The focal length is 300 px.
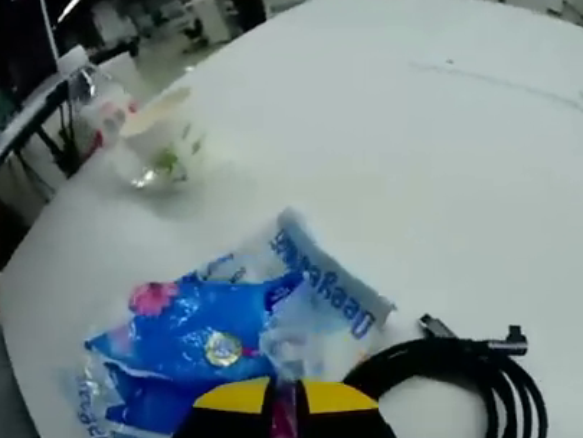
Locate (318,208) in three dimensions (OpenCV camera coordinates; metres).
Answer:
(0.020, -0.008, 0.228)

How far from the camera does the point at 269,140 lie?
30.5 cm

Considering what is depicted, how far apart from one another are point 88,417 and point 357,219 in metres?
0.23

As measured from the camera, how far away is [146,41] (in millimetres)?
3865

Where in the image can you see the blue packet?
(220, 343)

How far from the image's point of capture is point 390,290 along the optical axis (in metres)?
0.17

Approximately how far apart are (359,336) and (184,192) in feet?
0.72

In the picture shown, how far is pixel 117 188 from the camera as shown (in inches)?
13.56

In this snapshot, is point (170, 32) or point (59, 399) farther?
point (170, 32)

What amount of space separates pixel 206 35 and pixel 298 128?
12.814 feet

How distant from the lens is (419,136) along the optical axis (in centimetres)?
25.2

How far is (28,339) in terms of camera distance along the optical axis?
221mm

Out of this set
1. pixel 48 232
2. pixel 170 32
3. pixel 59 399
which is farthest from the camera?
pixel 170 32

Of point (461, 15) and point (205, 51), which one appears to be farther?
point (205, 51)

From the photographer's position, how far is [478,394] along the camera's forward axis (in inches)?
4.56

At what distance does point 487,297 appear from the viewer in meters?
0.15

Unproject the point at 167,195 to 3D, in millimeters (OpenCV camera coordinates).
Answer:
(-127, -25, 295)

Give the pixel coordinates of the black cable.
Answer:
[482, 389]
